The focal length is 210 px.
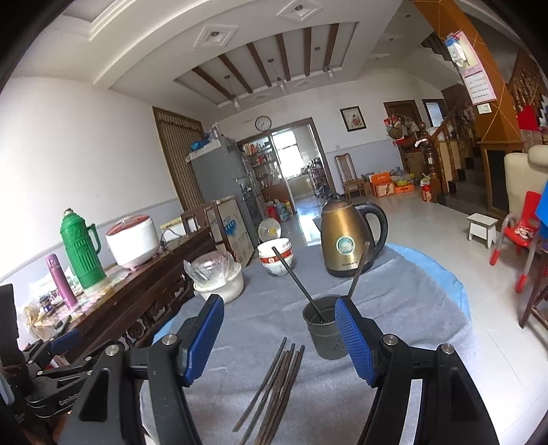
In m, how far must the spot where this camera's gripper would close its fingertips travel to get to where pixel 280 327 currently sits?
0.36

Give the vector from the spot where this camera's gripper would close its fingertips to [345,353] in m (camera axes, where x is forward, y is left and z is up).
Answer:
(0.185, -0.116, -0.155)

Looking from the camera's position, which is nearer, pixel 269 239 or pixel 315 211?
pixel 269 239

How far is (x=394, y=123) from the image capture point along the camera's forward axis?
12.226ft

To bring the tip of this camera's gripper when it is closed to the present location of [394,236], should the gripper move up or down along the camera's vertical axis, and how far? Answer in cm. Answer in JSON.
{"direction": "up", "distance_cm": 9.1}

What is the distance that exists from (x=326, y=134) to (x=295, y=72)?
5.166 ft

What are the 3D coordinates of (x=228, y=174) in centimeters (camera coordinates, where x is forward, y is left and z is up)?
(291.7, 71.0, 98.5)

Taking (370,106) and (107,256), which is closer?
(107,256)

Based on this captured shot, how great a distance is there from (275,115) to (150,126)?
114.64 inches

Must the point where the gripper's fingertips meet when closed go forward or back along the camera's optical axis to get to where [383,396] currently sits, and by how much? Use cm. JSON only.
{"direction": "back", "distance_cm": 8.1}

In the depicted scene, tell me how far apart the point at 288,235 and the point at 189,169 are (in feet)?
6.20

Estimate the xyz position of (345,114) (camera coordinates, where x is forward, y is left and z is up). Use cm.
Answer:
(389.8, -152.2, 282.4)

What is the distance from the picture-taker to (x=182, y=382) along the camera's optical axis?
0.06 metres

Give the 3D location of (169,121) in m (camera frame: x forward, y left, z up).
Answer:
(2.545, 1.650, 1.845)

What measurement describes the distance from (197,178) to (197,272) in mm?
2790

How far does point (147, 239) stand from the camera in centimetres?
72.1

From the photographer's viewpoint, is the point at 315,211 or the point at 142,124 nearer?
the point at 142,124

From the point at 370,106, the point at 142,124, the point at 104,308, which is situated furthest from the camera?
the point at 370,106

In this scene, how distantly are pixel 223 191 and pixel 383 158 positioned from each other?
3.56 meters

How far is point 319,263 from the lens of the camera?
2.298 feet

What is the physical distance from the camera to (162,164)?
230.9 cm

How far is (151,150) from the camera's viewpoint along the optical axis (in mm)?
2095

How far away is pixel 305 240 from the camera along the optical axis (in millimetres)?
2862

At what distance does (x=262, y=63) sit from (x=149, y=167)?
2.30 meters

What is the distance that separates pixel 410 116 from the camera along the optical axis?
141.70 inches

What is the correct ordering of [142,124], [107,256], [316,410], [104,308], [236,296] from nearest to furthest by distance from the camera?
[316,410] → [104,308] → [236,296] → [107,256] → [142,124]

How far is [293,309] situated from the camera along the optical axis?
506 mm
